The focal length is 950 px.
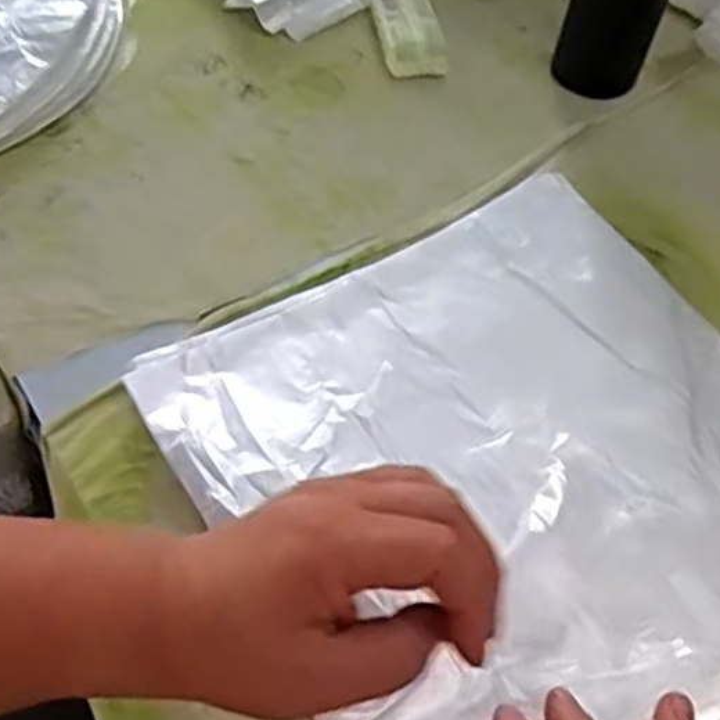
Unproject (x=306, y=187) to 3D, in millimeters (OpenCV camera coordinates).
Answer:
(-36, -115, 626)

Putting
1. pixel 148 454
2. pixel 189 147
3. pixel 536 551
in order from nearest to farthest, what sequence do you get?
pixel 536 551, pixel 148 454, pixel 189 147

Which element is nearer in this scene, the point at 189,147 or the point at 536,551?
the point at 536,551

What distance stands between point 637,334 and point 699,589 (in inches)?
6.04

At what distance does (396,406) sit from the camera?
51.8 centimetres

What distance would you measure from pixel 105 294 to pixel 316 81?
246 millimetres

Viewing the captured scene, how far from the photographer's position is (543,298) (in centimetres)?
56.7

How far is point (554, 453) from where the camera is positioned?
19.28 inches

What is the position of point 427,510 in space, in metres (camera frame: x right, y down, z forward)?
(0.024, 0.054, 0.352)

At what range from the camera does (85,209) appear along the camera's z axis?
0.60 meters

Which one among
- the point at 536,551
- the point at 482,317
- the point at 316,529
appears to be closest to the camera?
the point at 316,529

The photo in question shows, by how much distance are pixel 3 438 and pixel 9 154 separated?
19.5 centimetres

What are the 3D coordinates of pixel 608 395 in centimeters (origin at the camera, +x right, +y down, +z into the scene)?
(13.4, 1.8, 52.6)

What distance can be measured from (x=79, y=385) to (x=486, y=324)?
0.767 feet

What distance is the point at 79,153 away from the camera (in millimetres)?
642

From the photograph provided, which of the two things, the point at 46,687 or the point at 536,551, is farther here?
the point at 536,551

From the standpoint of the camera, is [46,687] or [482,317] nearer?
[46,687]

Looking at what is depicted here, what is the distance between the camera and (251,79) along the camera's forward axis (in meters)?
0.69

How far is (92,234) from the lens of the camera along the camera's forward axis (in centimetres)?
59.3

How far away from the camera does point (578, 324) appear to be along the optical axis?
556 millimetres

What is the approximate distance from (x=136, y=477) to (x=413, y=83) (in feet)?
1.18

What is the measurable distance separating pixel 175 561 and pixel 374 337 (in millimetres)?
220

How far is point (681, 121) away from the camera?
688 mm
